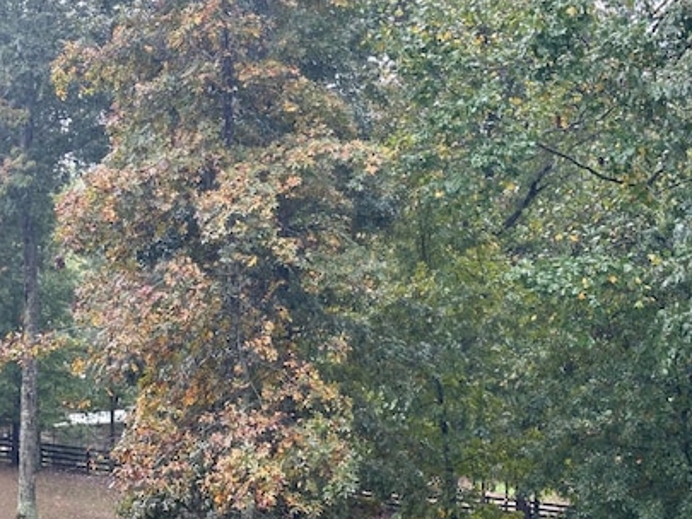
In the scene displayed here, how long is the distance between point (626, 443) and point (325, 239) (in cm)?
558

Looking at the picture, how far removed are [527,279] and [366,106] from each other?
6.17 metres

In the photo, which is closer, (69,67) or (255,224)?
(255,224)

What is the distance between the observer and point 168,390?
16206 millimetres

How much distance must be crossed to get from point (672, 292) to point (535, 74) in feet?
12.2

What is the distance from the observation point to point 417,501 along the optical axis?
17.0 m

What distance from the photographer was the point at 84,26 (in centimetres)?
2382

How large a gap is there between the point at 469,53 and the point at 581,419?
592 centimetres

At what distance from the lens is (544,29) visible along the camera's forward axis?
1385 cm

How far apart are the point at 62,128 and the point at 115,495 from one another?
50.3ft

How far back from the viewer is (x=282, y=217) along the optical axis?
1683cm

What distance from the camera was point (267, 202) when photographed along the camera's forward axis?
1481 cm

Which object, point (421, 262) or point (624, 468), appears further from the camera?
point (421, 262)

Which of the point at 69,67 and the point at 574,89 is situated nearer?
the point at 574,89

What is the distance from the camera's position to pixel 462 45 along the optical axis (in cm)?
1642

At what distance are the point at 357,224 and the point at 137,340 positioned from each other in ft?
15.7

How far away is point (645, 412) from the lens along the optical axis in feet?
51.0

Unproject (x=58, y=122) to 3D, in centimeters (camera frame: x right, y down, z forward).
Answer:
(-875, -419, 3148)

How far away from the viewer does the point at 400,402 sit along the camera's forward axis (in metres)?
17.3

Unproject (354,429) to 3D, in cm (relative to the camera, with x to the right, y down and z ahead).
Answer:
(14, 276, 1669)

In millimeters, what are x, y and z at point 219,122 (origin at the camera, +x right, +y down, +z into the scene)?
(-2107, -2286, 17247)
